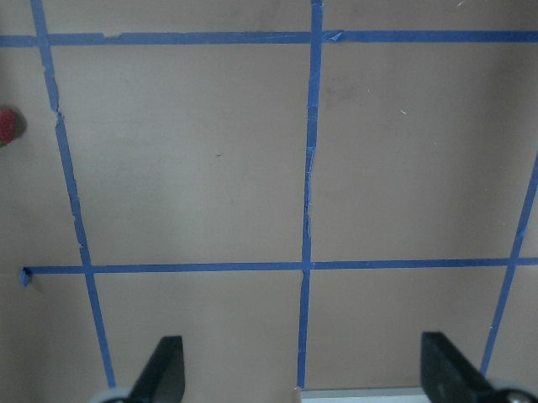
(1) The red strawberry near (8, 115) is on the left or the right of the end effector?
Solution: left
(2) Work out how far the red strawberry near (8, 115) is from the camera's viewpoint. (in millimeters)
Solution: 359
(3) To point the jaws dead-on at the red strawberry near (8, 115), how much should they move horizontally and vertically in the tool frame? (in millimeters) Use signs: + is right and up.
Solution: [-256, 117]
